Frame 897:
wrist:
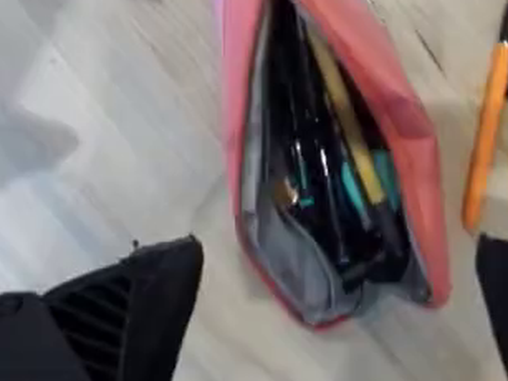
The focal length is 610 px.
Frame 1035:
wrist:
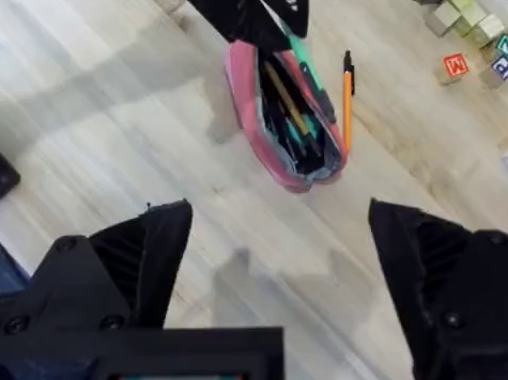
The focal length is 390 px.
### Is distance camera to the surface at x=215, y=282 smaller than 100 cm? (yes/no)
Yes.

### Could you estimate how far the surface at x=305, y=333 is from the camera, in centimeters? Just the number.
49.9

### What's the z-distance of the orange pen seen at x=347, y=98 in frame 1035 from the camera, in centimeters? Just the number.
53.3

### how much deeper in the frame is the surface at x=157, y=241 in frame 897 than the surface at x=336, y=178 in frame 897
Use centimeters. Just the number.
5.4

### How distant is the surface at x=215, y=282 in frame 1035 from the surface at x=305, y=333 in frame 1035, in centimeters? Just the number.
13.1

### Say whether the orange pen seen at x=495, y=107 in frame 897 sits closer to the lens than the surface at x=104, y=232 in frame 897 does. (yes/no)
Yes.

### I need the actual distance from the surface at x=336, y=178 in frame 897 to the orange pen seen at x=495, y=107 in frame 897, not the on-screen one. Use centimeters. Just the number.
10.4

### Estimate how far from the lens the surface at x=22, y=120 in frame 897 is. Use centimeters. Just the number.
39.8

